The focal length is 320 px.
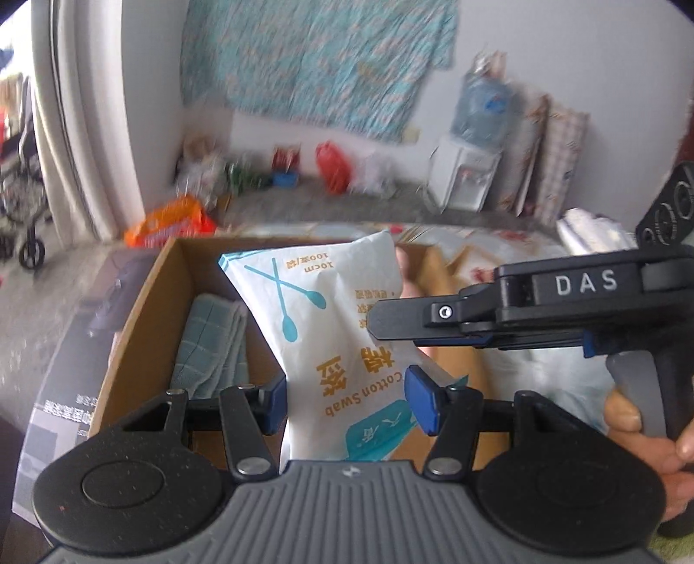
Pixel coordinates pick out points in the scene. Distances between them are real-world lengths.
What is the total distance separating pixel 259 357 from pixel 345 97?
1.505m

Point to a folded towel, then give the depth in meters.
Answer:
(212, 347), 0.314 meters

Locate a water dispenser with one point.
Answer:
[473, 152]

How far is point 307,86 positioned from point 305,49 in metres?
0.202

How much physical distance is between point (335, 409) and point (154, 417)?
7.6 centimetres

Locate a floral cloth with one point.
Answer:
[321, 65]

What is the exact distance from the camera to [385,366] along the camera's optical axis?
5.64 inches

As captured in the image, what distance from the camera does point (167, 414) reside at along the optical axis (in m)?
0.083

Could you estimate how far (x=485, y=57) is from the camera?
1141 mm

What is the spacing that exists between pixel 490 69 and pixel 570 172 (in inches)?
29.80

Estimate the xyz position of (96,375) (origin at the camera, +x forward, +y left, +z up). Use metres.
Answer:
(0.340, 0.355, -0.112)

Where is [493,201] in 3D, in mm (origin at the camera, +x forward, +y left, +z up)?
(1674, -817, 539)

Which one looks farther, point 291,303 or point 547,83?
point 547,83

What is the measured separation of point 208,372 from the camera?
294mm

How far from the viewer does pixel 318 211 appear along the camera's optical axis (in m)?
1.483

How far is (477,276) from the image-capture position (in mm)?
501

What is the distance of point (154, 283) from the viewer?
27.2 cm

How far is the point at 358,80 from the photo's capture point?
1.340 meters

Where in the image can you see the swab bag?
[329, 338]

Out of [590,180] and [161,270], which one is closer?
[161,270]

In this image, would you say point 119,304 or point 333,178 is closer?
point 119,304
